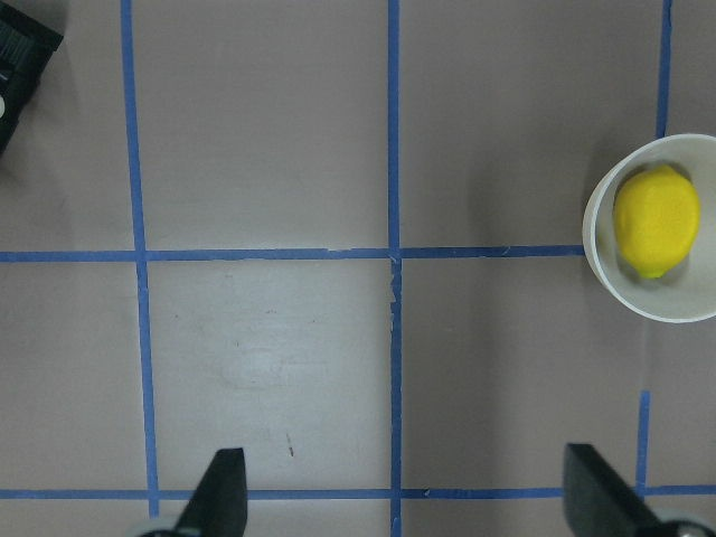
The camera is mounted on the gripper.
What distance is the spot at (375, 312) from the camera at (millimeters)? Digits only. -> 488
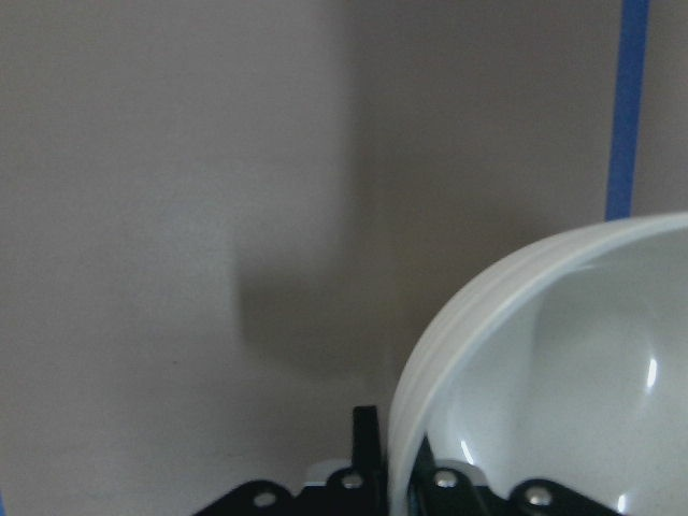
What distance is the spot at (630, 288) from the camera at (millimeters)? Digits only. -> 168
